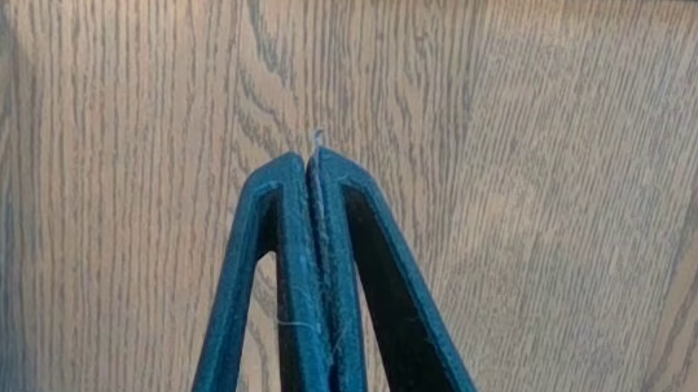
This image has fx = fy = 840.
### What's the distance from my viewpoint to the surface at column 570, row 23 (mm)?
It's roughly 447 mm from the lens.

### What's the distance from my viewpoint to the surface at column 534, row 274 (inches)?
Roughly 19.0 in.

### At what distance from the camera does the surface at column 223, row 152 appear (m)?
That's 0.460 m.

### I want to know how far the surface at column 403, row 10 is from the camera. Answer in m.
The depth is 0.443 m.

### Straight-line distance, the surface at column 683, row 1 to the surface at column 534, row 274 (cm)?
Estimated: 16.0 cm.

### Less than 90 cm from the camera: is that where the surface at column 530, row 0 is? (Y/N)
Y

